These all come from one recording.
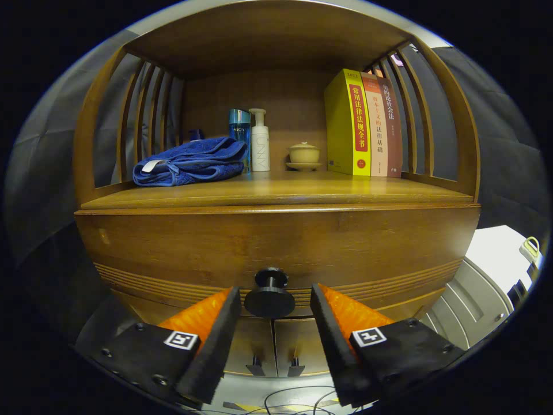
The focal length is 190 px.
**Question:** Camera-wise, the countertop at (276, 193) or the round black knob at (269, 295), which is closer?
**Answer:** round black knob

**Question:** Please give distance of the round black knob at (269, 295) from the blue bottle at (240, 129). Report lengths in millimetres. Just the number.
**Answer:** 395

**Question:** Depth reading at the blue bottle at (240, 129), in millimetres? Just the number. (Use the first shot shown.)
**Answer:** 392

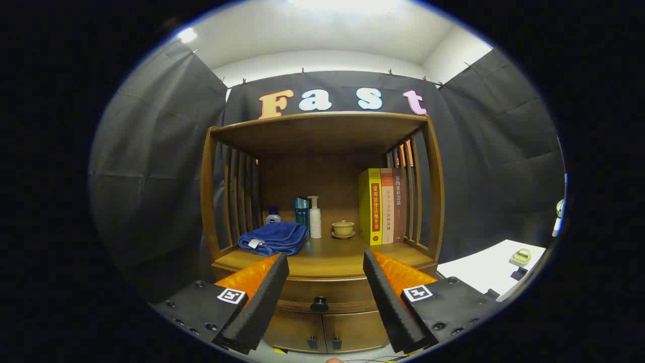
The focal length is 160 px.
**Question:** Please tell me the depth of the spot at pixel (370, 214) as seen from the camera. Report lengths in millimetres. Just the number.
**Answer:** 482

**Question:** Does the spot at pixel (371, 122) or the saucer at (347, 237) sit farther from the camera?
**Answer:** saucer at (347, 237)

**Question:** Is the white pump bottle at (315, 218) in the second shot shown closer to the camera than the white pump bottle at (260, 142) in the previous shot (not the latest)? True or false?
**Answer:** False

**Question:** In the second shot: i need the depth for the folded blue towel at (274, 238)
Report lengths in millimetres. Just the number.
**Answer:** 416

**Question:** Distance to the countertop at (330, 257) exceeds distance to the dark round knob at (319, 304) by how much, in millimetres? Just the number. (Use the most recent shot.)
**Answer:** 128

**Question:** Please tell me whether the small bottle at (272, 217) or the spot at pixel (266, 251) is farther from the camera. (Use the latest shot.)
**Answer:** small bottle at (272, 217)

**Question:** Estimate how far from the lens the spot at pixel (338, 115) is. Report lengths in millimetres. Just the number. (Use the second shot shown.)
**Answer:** 340

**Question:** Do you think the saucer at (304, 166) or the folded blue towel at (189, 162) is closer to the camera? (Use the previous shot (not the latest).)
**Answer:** folded blue towel

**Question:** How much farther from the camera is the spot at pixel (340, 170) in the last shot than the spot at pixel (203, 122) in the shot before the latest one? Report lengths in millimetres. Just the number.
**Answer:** 218

